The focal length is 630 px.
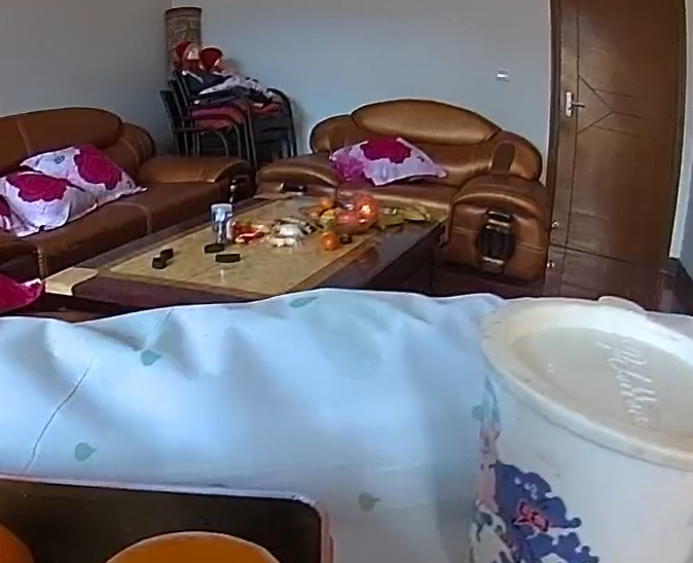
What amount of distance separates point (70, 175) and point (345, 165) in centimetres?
144.8

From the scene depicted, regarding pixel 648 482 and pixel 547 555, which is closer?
pixel 648 482

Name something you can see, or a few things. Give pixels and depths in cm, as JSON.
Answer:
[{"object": "tray", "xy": [305, 527], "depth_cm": 17.7}]

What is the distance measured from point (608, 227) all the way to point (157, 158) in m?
2.853

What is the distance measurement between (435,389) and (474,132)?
11.967 feet

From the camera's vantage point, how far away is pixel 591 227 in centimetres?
404.2

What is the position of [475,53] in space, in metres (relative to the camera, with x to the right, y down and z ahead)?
(0.894, -1.509, 3.918)

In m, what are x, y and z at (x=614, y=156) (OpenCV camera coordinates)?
(1.784, -0.905, 3.889)

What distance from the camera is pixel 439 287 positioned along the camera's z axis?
116.20 inches

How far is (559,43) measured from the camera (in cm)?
379.0

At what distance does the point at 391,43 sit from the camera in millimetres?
4031

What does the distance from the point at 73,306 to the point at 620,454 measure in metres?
1.503

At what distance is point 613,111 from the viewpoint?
3813 mm

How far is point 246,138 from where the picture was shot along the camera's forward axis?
3869mm

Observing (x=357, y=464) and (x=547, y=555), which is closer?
(x=547, y=555)

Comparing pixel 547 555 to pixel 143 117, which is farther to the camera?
pixel 143 117

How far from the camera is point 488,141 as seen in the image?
368.7 cm

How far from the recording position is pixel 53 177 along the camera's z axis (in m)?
2.575
